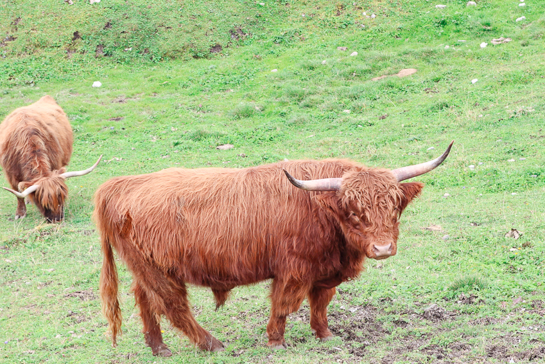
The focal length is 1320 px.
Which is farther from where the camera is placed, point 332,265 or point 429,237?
point 429,237

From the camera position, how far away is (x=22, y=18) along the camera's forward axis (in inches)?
1489

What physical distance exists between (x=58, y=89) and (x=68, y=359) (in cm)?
2185

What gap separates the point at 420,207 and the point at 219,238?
747cm

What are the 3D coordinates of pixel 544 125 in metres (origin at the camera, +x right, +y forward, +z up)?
(4.64, 22.63, 0.97)

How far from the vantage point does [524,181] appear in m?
18.9

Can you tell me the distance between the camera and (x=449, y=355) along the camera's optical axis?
10252 mm

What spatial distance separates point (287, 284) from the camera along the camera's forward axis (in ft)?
37.3

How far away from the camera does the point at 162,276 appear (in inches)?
481

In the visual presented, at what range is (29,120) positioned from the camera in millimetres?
24321

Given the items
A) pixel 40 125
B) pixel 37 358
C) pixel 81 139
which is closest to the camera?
pixel 37 358

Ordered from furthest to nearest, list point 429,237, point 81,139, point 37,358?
1. point 81,139
2. point 429,237
3. point 37,358

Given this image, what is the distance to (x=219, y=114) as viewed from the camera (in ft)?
100.0

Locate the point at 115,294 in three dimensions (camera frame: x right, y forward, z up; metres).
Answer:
(-1.52, 12.81, -1.10)

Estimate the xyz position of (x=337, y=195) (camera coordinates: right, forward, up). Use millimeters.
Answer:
(532, 10850, -113)

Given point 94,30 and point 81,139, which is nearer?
point 81,139

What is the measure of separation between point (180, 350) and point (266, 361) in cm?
176

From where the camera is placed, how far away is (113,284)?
42.4 feet

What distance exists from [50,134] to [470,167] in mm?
8203

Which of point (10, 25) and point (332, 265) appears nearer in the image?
point (332, 265)

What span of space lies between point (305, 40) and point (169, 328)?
22007mm

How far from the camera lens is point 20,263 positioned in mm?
18677

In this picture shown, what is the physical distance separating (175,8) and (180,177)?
25694mm
